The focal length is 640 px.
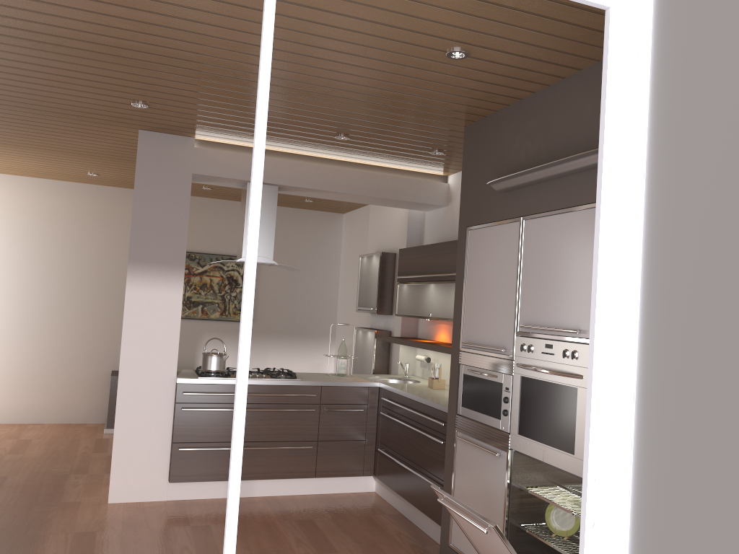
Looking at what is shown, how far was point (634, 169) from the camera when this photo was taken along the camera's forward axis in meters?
1.92

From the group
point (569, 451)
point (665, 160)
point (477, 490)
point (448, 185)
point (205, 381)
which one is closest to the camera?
point (665, 160)

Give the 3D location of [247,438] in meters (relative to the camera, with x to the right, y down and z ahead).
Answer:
(-0.92, 1.22, 4.83)

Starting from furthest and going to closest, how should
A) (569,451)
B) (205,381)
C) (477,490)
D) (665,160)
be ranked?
(205,381), (477,490), (569,451), (665,160)

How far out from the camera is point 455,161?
16.5 feet

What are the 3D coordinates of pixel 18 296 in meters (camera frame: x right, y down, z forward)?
(-3.84, 0.21, 6.99)

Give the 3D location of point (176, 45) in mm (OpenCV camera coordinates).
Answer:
(-922, -1105, 3057)

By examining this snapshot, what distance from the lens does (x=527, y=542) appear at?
133 inches

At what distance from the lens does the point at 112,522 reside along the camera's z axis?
419 centimetres

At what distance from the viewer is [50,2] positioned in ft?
8.79

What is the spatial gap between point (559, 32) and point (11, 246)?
641 cm

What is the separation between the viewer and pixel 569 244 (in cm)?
303

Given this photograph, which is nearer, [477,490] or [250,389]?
[477,490]

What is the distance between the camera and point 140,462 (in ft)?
15.2

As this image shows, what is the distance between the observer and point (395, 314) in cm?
564

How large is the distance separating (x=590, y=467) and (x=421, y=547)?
8.26ft

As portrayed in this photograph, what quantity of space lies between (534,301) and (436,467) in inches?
59.0

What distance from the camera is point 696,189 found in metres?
1.99

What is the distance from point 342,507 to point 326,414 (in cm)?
70

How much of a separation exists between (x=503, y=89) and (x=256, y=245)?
7.33 feet

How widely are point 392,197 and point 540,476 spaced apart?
2718mm

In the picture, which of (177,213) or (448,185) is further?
(448,185)

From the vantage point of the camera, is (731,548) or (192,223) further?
(192,223)
